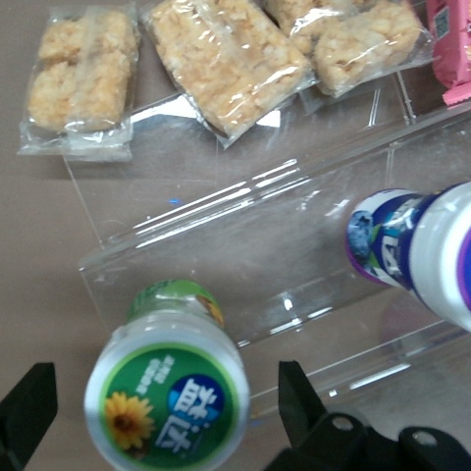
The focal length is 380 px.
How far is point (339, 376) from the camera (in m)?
0.294
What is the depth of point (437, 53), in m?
0.238
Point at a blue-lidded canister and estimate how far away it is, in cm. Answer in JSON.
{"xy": [464, 259], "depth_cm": 11.9}
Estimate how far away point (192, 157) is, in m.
0.280
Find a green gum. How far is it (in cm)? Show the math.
Position in the image: (167, 404)
Edge pixels: (90, 375), (245, 375)
Apparent size = 245 - 90 = 155 px
Physical size ≈ 5.0 cm
Depth = focal length * physical size / apparent size = 380 * 5.0 / 155 = 12.3 cm
